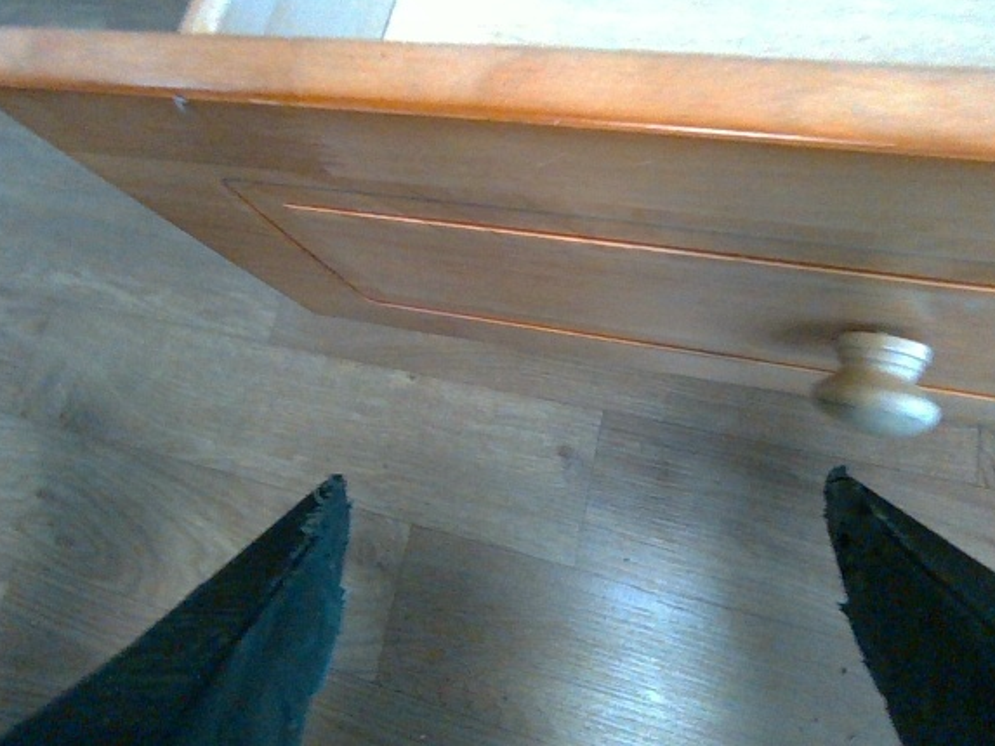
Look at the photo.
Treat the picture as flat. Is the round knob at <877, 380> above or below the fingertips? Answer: Above
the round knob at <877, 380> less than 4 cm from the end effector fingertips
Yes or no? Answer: No
